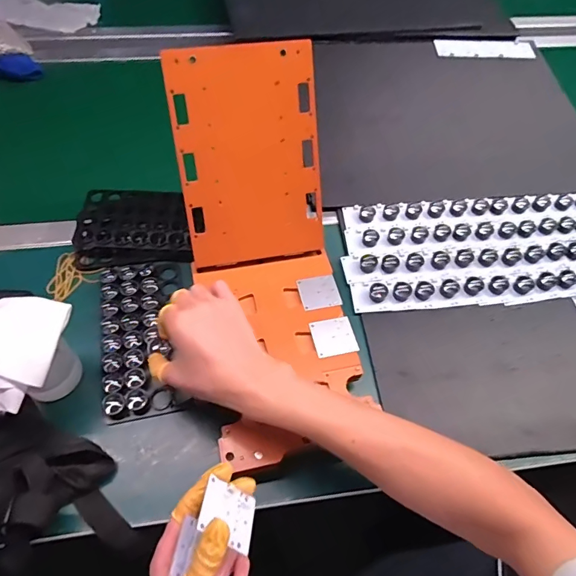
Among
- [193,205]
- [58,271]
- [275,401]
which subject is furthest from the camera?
[58,271]

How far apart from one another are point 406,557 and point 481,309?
0.388m

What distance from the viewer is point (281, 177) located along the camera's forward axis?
1.636 feet

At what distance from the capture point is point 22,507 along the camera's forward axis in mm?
359

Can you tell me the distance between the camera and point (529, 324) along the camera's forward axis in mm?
556

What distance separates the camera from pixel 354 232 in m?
0.604

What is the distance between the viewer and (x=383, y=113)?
87.6cm

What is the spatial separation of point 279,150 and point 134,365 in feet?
0.958

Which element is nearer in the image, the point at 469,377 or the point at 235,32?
the point at 469,377

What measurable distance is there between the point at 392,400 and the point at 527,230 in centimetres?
32.8

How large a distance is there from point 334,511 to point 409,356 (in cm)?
34.0

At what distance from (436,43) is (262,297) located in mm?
604

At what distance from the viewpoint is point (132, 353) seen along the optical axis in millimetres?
478

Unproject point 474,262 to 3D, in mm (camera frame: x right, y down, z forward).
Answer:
(249, -35, 587)

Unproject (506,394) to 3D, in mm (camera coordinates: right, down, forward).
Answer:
(249, 121, 502)

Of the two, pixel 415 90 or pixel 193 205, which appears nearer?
pixel 193 205

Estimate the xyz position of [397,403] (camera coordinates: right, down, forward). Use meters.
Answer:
(0.122, 0.129, 0.486)

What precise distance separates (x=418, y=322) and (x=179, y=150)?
34.4 centimetres

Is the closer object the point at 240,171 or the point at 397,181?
the point at 240,171

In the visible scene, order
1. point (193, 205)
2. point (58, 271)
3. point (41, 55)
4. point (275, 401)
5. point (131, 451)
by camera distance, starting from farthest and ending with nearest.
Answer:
point (41, 55)
point (58, 271)
point (193, 205)
point (131, 451)
point (275, 401)

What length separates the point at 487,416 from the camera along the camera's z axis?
0.488m

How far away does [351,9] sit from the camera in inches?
33.88

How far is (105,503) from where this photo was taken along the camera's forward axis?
41.1cm
